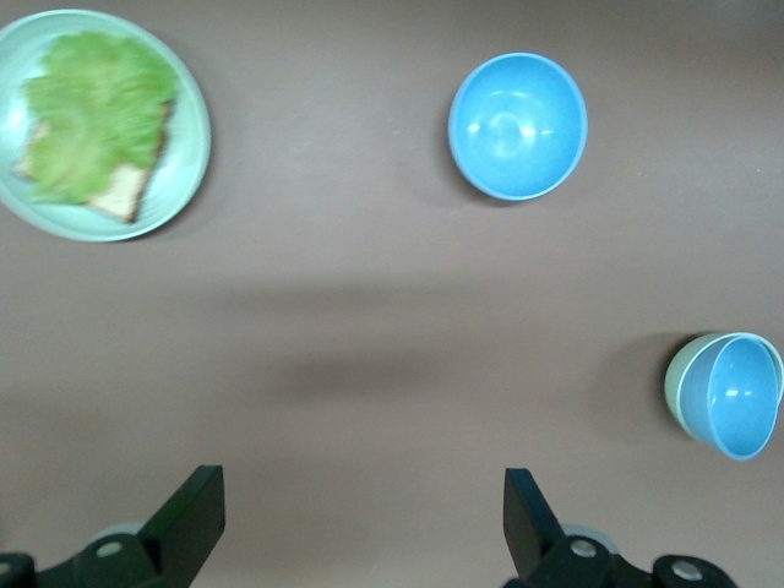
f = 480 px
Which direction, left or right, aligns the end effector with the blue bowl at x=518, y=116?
Right.
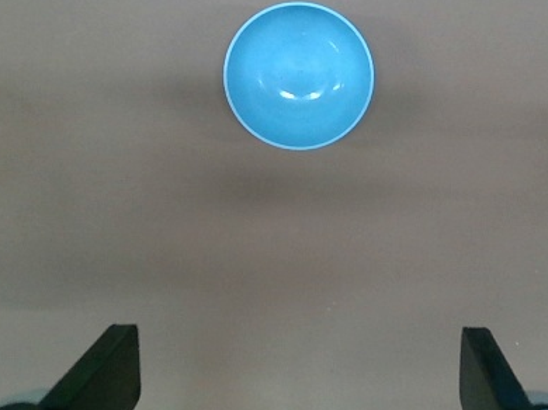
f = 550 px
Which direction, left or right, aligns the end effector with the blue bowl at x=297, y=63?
Left.
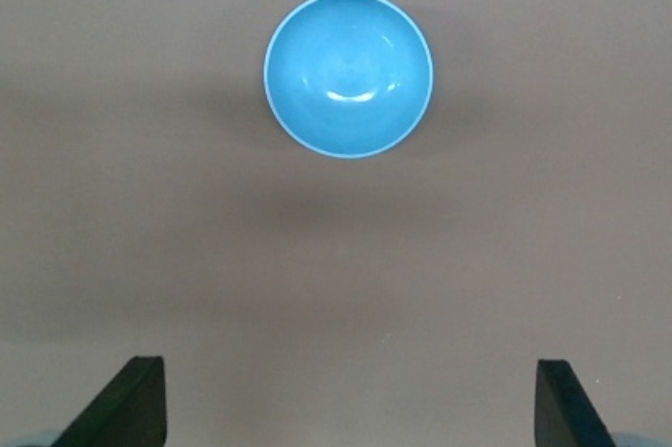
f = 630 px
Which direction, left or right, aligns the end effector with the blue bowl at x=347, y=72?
Left.
